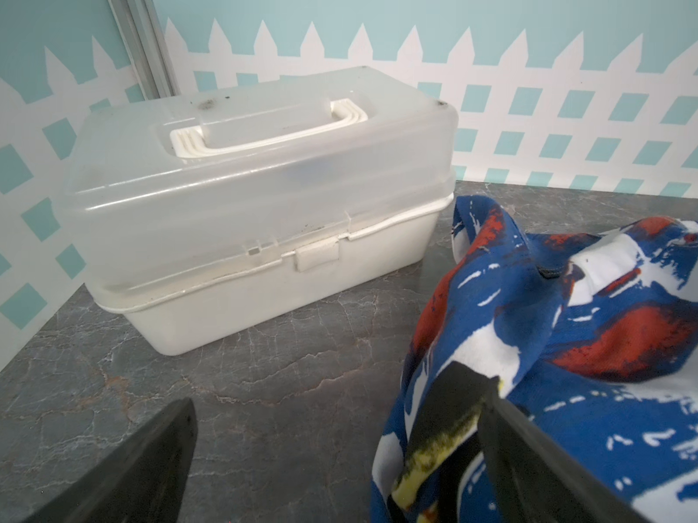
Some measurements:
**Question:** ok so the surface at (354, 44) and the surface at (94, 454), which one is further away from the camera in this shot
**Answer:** surface at (354, 44)

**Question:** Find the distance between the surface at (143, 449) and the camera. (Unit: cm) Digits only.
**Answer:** 6.5

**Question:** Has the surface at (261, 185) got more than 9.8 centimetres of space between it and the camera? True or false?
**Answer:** True

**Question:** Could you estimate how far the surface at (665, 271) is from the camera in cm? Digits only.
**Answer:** 20.8

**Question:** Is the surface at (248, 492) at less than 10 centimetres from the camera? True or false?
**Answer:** False

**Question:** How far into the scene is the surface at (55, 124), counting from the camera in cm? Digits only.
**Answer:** 28.4

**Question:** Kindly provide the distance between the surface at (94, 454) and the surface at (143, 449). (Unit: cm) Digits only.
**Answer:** 18.0

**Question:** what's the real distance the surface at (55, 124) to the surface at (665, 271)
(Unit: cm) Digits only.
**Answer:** 54.2

